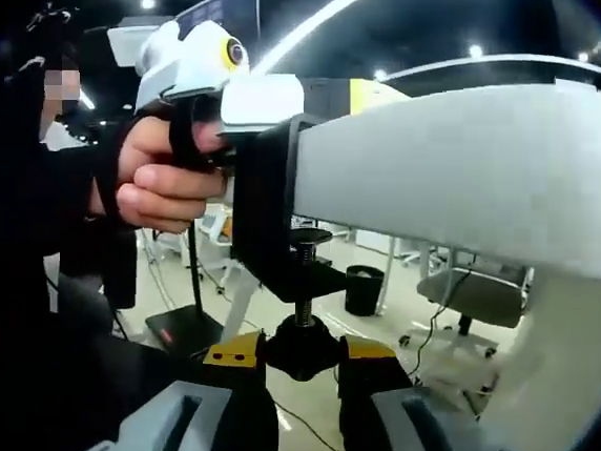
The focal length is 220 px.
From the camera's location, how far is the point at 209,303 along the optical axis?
130.2 centimetres

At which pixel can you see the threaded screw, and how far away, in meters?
[303, 310], 0.097 meters

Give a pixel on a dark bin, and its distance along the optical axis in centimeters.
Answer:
(363, 289), 134.8 centimeters

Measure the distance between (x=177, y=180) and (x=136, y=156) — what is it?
0.041m

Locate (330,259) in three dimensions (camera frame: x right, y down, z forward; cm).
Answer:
(35.8, 40.2, 262.0)

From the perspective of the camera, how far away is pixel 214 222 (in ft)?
4.617

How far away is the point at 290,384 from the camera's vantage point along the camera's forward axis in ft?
2.410

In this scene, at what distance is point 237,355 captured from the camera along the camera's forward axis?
0.078 metres

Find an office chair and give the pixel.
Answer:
(474, 295)

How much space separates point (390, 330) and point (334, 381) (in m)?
0.544

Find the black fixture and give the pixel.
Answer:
(264, 227)

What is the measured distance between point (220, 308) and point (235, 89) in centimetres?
139.5

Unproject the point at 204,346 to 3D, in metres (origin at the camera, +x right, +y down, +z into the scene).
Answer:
(-0.423, 0.526, 0.802)

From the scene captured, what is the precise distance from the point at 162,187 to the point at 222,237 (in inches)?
55.65

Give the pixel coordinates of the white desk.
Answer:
(464,163)

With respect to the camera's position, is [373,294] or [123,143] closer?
[123,143]

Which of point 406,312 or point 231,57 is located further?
point 406,312

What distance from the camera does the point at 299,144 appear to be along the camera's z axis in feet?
0.197

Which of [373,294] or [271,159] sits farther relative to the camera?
[373,294]

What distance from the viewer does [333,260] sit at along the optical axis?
2.601 m

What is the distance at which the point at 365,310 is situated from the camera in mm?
1368

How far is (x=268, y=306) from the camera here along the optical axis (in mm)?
1403

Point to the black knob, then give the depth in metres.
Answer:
[303, 350], 0.092 metres
